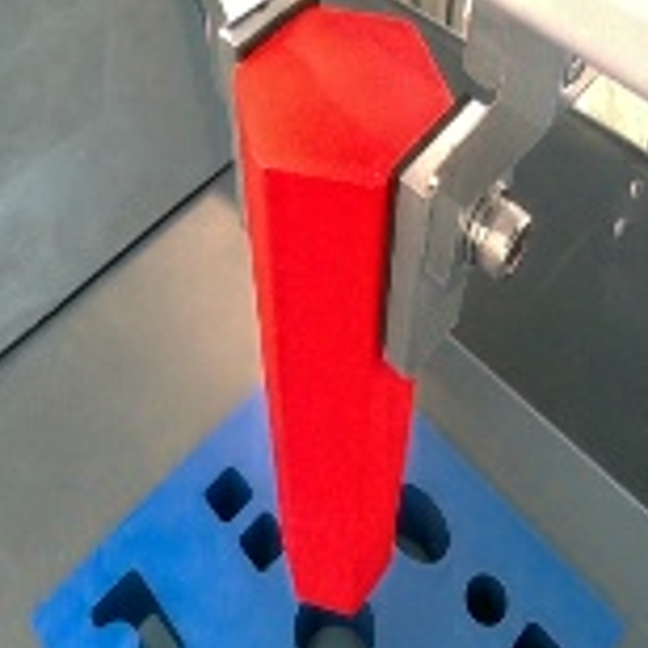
Q1. The prism located at 330,368 closer than 250 mm to the lens? Answer in JSON.
A1. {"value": true}

Q2. Pixel 82,544 closer than 300 mm to the lens? Answer in JSON.
A2. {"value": false}

Q3. Pixel 119,107 closer than 400 mm to the lens? Answer in JSON.
A3. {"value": false}

Q4. Pixel 393,460 closer than 300 mm to the lens? Answer in JSON.
A4. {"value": true}

